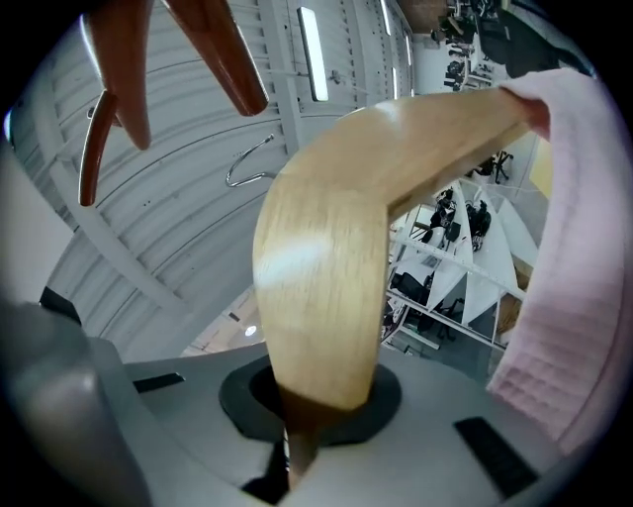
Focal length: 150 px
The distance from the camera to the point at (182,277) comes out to 1.13 meters.
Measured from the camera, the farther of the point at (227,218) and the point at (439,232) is the point at (227,218).
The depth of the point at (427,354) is 1.81 meters.
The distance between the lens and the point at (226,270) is 1.48 meters.
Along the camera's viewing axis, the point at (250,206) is 1.49 meters out.
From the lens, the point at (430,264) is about 1.28 meters away.
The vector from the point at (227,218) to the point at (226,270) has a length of 0.56 meters.
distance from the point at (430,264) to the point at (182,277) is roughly 2.43 meters
